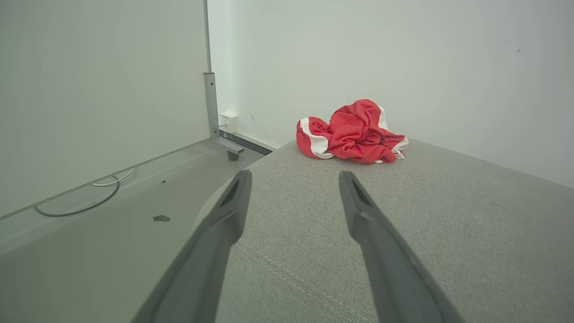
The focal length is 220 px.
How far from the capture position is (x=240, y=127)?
1.119 metres

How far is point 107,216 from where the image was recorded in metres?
0.676

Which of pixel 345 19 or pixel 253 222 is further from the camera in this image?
pixel 345 19

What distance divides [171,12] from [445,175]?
937 millimetres

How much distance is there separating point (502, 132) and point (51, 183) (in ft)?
4.345

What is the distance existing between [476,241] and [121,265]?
0.731m

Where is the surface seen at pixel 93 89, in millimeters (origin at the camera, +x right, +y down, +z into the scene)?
(-589, -243, 624)

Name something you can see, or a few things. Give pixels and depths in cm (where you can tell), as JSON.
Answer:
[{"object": "garment", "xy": [352, 133], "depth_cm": 40.2}, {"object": "cable", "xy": [85, 209]}]

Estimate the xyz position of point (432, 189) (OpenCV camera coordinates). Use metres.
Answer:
(0.222, 0.029, 0.330)

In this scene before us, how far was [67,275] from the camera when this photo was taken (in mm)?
495

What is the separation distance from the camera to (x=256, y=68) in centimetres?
93.0

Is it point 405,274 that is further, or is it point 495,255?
point 495,255

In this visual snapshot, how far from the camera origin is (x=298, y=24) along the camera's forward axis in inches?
30.28

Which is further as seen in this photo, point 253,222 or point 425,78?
point 425,78

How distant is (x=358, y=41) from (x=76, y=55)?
82.9cm

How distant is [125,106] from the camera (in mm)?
707

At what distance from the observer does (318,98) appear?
83.5cm

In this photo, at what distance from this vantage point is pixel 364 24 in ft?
2.175
